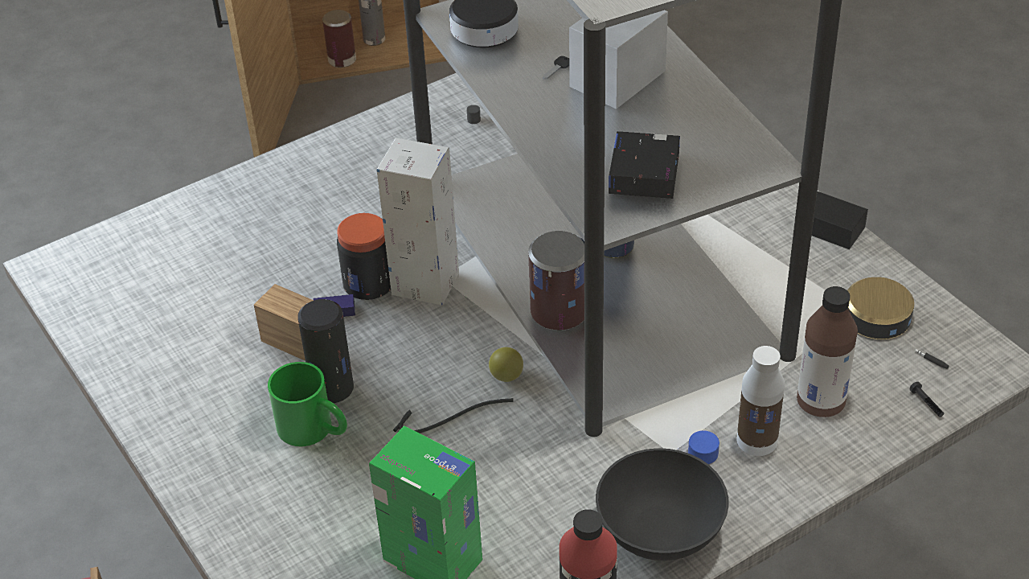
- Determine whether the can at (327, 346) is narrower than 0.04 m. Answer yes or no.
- no
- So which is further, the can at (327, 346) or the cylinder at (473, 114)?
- the cylinder
